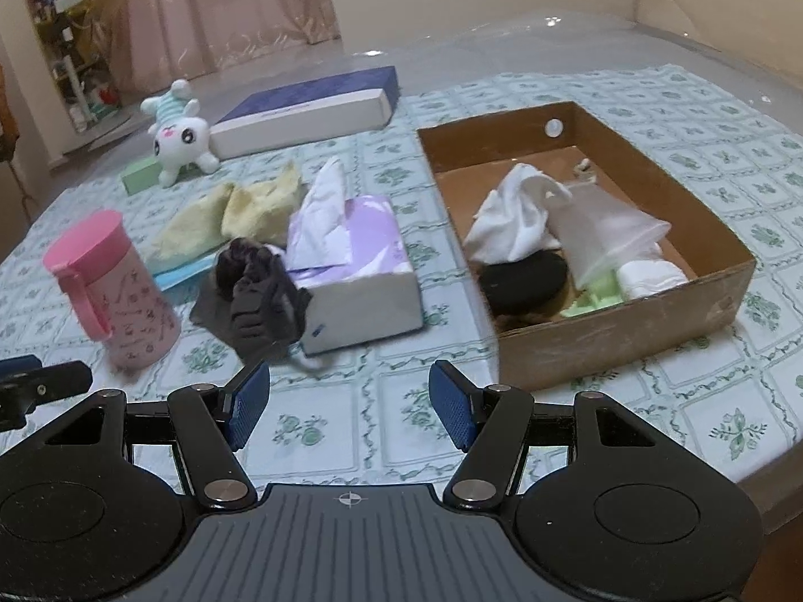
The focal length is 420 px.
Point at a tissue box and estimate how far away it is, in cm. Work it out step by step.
Location: (367, 298)
Edges: (296, 284), (408, 258)
Apparent size = √((408 − 296)² + (284 − 258)²) = 115 px
Physical size ≈ 8.2 cm
Depth = focal length × physical size ÷ apparent size = 420 × 8.2 ÷ 115 = 29.9 cm
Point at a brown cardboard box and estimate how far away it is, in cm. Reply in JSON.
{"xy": [474, 152], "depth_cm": 49.8}
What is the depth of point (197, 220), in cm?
49.0
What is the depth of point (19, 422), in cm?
13.7
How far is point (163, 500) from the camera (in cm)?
5.4
